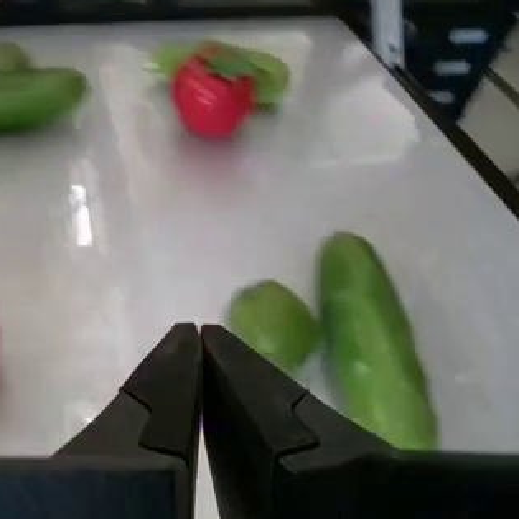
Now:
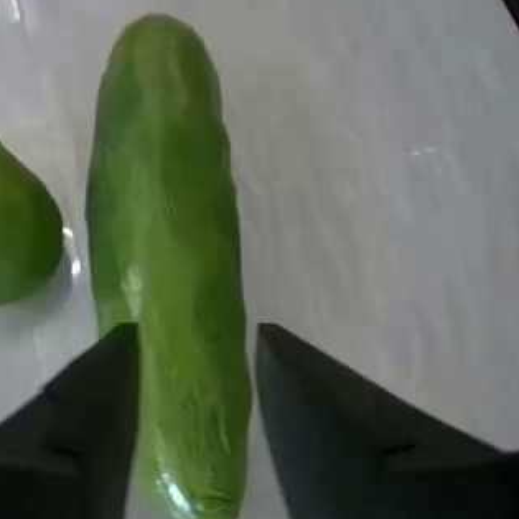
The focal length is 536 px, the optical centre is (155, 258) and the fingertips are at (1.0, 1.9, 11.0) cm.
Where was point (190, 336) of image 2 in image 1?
[401, 382]
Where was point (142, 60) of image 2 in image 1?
[345, 252]
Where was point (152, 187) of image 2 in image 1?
[372, 306]
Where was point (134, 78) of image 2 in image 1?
[343, 260]
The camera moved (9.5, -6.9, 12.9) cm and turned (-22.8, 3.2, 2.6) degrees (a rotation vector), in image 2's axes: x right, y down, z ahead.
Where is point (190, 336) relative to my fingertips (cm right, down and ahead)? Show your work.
Match in image 1: (401, 382)
Lens distortion: small
With the camera's turn undone = (401, 382) rotated by (22.8, -3.2, -2.6) degrees = (364, 155)
Parallax in y = 155 − 336 = -181 px
Pixels from centre = 155 − 258 = -103 px
Depth = (focal length × move down − pixels from centre × move ahead) / parallax = (536 × (-6.9) − (-103) × 12.9) / (-181) = (-3698.4 − (-1328.7)) / (-181) = -2369.7 / (-181) = 13.1 cm
Right of the camera = (x − centre x) × depth / focal length = (190 − 155) × 13.1 / 536 = 0.9 cm
Down from the camera = (y − centre y) × depth / focal length = (336 − 258) × 13.1 / 536 = 1.9 cm
From the fingertips = (right, down, depth) − fingertips = (0.9, 1.9, 13.1) − (1.0, 1.9, 11.0) = (-0.1, 0.0, 2.1) cm
Is that point where the fingertips would close? no
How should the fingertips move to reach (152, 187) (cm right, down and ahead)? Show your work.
Match in image 1: (372, 306)
Lens distortion: small
With the camera's turn undone = (372, 306) rotated by (22.8, -3.2, -2.6) degrees = (344, 79)
Parallax in x = 344 − 152 = 192 px
Pixels from centre = 344 − 155 = 189 px
Depth = (focal length × move right − pixels from centre × move ahead) / parallax = (536 × 9.5 − 189 × 12.9) / 192 = (5092 − 2438.1) / 192 = 2653.9 / 192 = 13.8 cm
Right of the camera = (x − centre x) × depth / focal length = (152 − 155) × 13.8 / 536 = -0.1 cm
Down from the camera = (y − centre y) × depth / focal length = (187 − 258) × 13.8 / 536 = -1.8 cm
From the fingertips = (right, down, depth) − fingertips = (-0.1, -1.8, 13.8) − (1.0, 1.9, 11.0) = (-1.1, -3.7, 2.8) cm
Is that point where the fingertips would close? no
